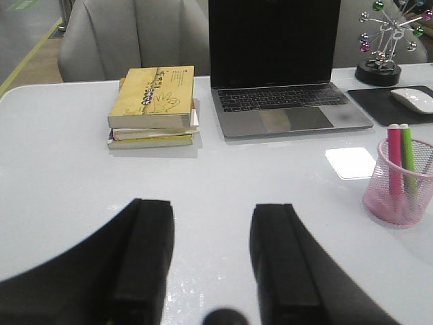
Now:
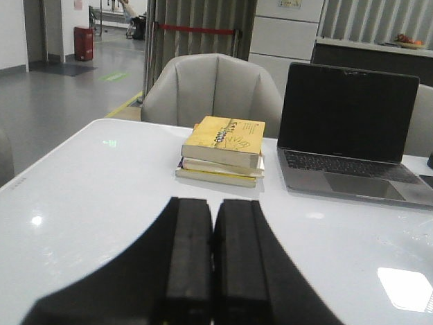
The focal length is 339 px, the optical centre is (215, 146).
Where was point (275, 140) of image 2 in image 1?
[208, 78]
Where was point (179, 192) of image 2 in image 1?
[116, 168]
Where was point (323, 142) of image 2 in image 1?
[256, 74]
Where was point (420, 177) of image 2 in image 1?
[348, 93]
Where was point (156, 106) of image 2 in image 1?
[74, 57]
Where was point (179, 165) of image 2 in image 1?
[111, 137]
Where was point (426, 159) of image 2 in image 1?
[354, 69]
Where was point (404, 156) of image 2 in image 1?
[333, 71]
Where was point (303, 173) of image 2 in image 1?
[238, 116]
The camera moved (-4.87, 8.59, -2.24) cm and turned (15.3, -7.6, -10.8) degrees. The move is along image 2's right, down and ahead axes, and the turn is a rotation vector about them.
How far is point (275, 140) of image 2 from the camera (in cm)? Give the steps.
Same point in image 1: (208, 78)
Lens distortion: small
Corrected for the turn = (208, 78) rotated by (-15.3, 7.6, 10.8) degrees = (257, 173)
Parallax in y = 173 - 140 = 33 px
Pixels from centre = 173 - 146 = 27 px
Depth = (focal length * move down - pixels from centre * move ahead) / parallax = (339 * 8.59 - 27 * (-2.24)) / 33 = (2912.01 - (-60.48)) / 33 = 2972.49 / 33 = 90.1 cm
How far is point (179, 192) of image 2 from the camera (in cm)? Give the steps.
Same point in image 1: (116, 168)
Lens distortion: small
Corrected for the turn = (116, 168) rotated by (-15.3, 7.6, 10.8) degrees = (149, 245)
Parallax in y = 245 - 192 = 53 px
Pixels from centre = 245 - 146 = 99 px
Depth = (focal length * move down - pixels from centre * move ahead) / parallax = (339 * 8.59 - 99 * (-2.24)) / 53 = (2912.01 - (-221.76)) / 53 = 3133.77 / 53 = 59.1 cm
